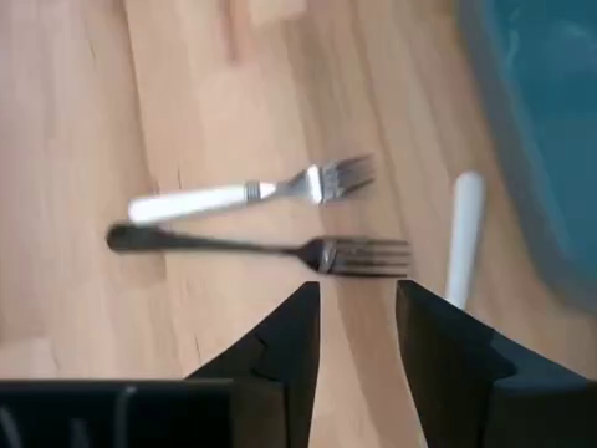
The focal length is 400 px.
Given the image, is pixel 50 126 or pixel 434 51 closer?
pixel 434 51

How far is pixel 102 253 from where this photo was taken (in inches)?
11.45

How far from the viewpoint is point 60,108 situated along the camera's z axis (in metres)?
0.315

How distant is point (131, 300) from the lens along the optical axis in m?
0.281

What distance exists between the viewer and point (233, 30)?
297 mm

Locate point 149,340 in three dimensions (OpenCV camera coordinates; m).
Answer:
(-0.099, 0.078, 0.275)

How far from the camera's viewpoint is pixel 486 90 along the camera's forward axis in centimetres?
23.1

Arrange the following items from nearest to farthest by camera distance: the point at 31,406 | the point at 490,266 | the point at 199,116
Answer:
the point at 31,406, the point at 490,266, the point at 199,116

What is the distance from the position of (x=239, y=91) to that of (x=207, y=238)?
0.348ft

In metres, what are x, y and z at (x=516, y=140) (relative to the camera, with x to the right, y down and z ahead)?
(0.108, -0.041, 0.191)

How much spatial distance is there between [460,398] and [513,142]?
0.577 feet

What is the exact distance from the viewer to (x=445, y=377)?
0.070 metres

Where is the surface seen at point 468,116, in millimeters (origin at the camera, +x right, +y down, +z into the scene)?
(111, -70, 256)

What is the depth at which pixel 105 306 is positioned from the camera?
11.20 inches

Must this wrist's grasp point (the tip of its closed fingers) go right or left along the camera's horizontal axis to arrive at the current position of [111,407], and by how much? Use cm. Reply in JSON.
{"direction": "left", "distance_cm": 3.3}

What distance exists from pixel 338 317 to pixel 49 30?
315 mm

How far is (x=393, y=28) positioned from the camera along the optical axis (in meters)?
0.274

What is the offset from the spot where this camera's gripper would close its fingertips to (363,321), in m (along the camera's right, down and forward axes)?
(0.024, 0.042, 0.142)

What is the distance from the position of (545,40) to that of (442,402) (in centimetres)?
26.9

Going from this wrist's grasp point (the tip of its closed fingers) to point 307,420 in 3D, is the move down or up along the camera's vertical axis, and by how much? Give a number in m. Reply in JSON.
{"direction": "down", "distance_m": 0.020}

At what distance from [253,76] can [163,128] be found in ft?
0.244

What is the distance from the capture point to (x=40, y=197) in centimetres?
30.7

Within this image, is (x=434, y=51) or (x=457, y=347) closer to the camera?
(x=457, y=347)

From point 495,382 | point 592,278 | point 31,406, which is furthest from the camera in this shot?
point 592,278

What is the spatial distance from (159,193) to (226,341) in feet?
0.369

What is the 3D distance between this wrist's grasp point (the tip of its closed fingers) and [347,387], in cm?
16.1

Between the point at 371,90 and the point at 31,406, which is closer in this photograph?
the point at 31,406
